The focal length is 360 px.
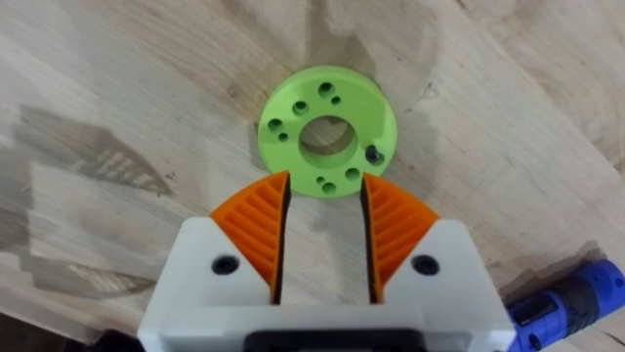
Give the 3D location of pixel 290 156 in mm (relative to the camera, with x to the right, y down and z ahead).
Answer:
(-17, -9, 229)

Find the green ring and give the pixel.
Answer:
[328,144]

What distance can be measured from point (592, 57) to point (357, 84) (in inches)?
5.76

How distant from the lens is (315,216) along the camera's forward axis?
0.919 ft

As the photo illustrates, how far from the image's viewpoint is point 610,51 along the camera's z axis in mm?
216

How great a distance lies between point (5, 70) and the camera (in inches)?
8.58

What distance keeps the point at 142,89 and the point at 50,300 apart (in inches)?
9.52

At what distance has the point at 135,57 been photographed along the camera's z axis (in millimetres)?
215

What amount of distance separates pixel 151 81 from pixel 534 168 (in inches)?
10.58

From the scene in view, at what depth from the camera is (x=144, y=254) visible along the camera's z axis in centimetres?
30.0

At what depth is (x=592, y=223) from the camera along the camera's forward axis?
0.940 feet

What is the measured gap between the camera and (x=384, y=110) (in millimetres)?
215

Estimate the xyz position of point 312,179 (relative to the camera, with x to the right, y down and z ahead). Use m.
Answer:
(-0.002, 0.006, 0.238)

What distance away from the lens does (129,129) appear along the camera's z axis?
9.42 inches

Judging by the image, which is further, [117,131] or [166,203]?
[166,203]

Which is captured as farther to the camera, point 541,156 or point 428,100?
point 541,156

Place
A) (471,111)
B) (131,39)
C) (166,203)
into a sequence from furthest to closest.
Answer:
(166,203), (471,111), (131,39)

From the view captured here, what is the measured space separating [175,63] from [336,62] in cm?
9.8
